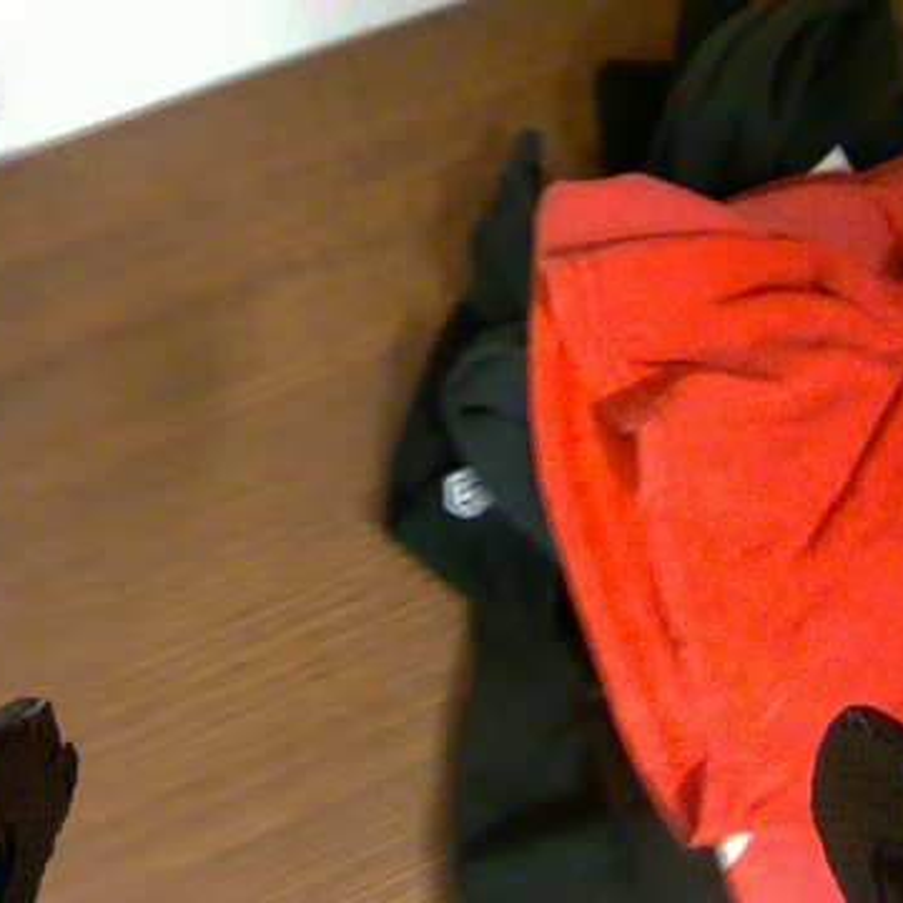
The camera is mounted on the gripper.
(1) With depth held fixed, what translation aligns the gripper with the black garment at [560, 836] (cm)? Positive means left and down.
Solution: -3.8, 14.8
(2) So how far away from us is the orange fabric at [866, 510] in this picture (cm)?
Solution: 25.8
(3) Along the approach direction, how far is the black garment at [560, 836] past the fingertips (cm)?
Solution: 11.2
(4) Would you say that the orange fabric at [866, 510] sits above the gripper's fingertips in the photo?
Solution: yes
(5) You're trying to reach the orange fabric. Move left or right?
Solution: right
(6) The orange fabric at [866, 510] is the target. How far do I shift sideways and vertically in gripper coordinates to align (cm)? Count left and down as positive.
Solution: -13.5, 5.4
